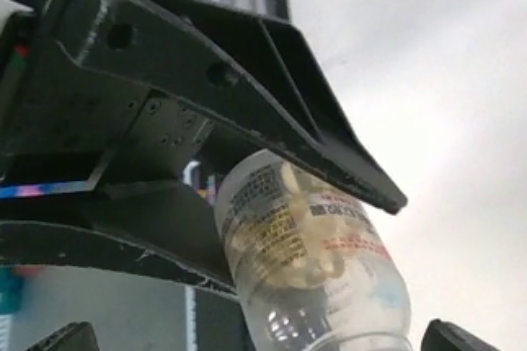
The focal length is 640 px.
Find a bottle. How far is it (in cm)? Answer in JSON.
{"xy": [320, 288], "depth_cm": 17.9}
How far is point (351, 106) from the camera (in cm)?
55.8
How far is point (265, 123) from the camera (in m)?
0.193
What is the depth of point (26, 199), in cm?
20.1
